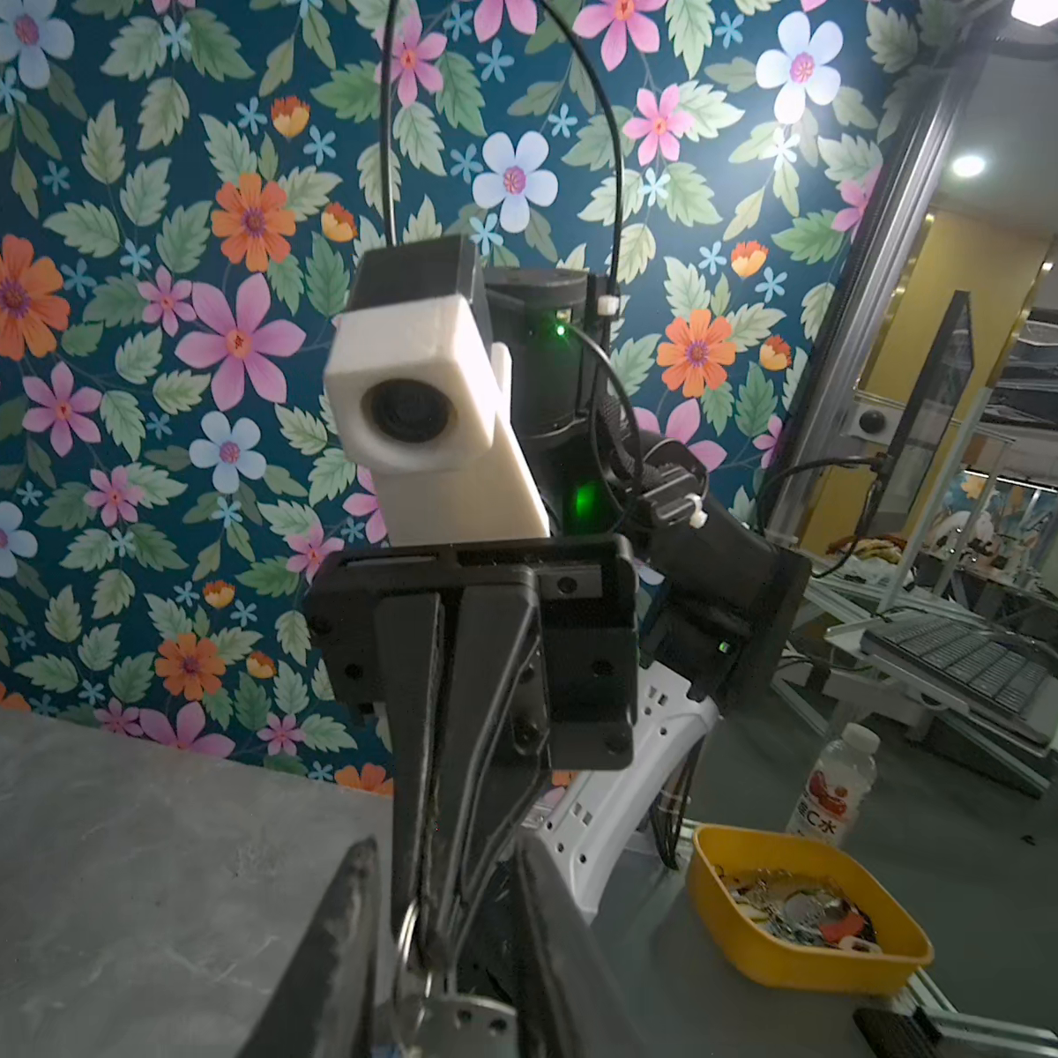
Q1. Which way should the camera pan to bring the bottle at pixel (845, 769) to the centre of the view, right or left?
[a] right
[b] left
A1. [a]

Q2. Assuming x increases rightward, does the yellow bin at pixel (733, 850) have a smaller x-coordinate than the image's centre pixel?
[a] yes
[b] no
A2. [b]

Q3. After a quarter turn to the left, which edge would the yellow bin at pixel (733, 850) be closer to, the top or bottom?
[a] bottom
[b] top
A3. [b]

